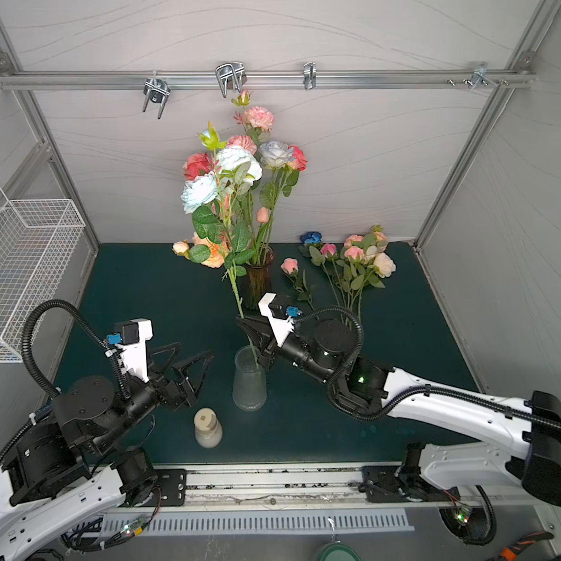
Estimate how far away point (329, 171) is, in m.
1.042
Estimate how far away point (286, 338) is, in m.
0.600
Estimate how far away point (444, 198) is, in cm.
110.9
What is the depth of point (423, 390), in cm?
49.9
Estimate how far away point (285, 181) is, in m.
0.911
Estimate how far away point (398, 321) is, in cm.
104.0
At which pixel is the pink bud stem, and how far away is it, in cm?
(262, 213), 90.2 cm
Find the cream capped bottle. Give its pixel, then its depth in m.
(209, 430), 0.736 m
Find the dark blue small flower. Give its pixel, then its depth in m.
(310, 237), 1.202 m
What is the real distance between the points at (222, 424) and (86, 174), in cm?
82.5
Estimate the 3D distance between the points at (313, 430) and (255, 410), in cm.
15.1
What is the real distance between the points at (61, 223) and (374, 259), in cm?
93.4
